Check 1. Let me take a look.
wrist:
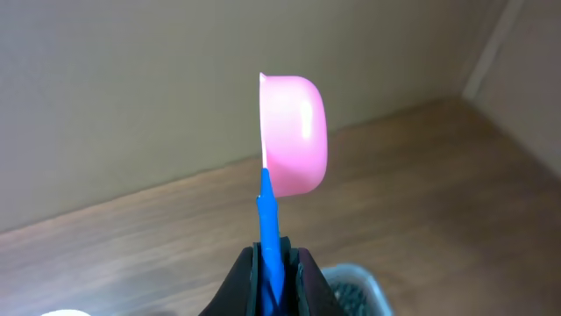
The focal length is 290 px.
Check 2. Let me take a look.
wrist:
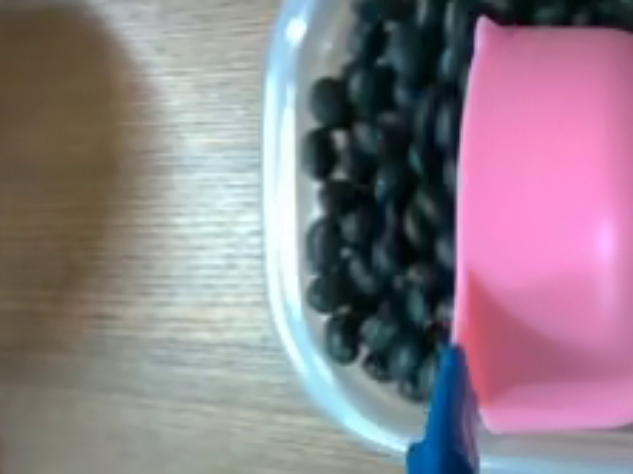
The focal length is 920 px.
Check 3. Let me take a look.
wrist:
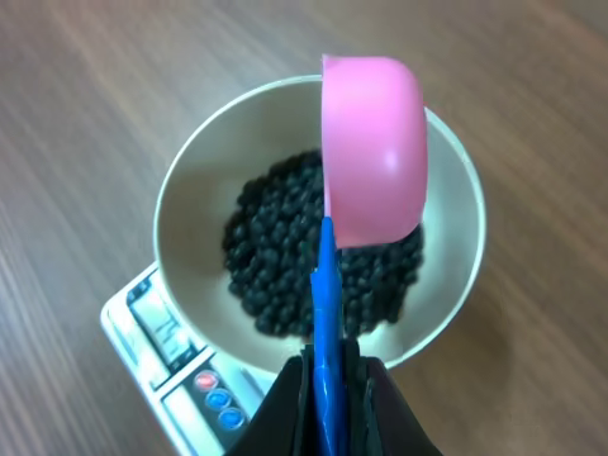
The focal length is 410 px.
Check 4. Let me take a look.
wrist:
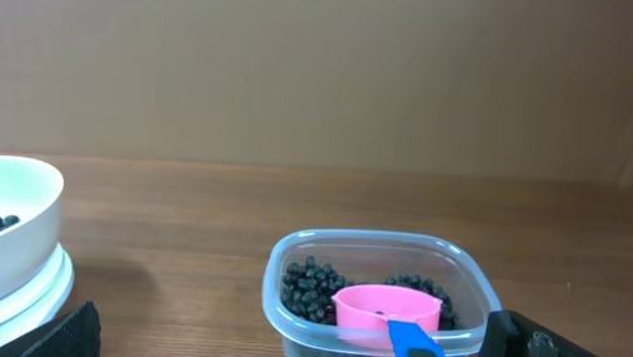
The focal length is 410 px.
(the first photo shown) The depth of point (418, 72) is 57 centimeters.
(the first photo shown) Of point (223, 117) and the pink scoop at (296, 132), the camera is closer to the pink scoop at (296, 132).
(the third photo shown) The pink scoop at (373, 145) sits 13 centimeters from the camera.
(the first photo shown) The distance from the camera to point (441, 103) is 64 centimeters.
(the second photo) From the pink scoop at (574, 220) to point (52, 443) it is 24 centimeters.
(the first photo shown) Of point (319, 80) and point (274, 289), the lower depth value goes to point (274, 289).
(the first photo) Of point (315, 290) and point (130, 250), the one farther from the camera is point (130, 250).
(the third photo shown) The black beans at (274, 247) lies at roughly 26 centimeters from the camera.
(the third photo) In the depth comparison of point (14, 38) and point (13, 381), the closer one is point (13, 381).
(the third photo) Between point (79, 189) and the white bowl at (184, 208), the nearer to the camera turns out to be the white bowl at (184, 208).
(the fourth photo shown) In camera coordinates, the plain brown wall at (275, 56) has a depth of 56 centimeters.
